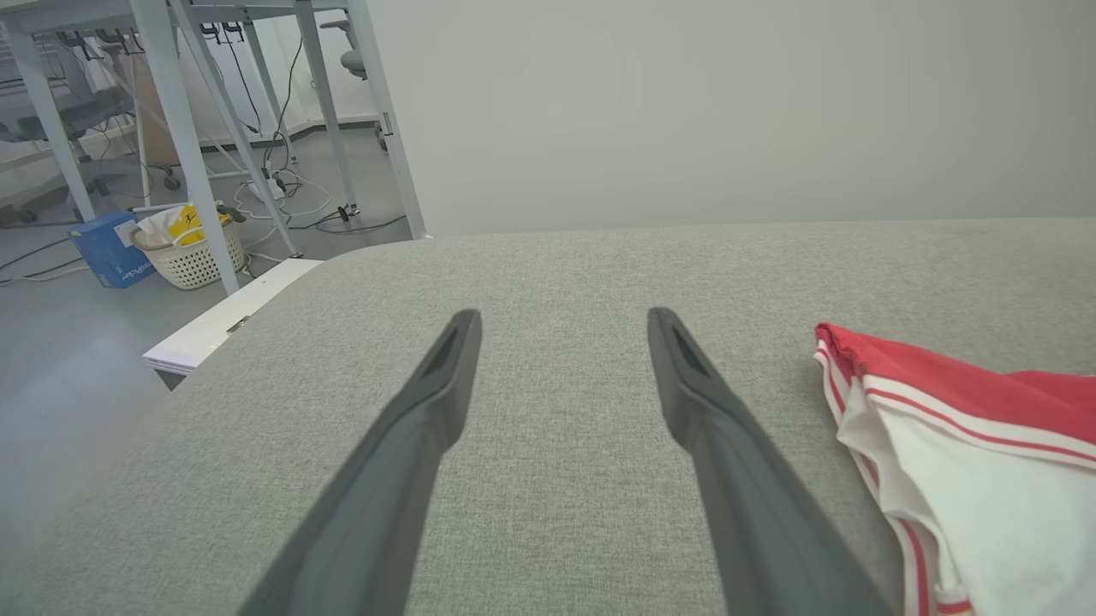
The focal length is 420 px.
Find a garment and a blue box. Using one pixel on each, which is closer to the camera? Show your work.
Garment: at (968, 439), depth ≈ 18.3 cm
Blue box: at (116, 259), depth ≈ 131.3 cm
Compare the depths: 18.3 < 131.3
Closer to the camera: garment
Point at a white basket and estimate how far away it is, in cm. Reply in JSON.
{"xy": [184, 263], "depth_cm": 126.6}
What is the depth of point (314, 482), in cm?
22.8
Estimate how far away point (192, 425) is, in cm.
27.8
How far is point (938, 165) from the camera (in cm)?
59.0
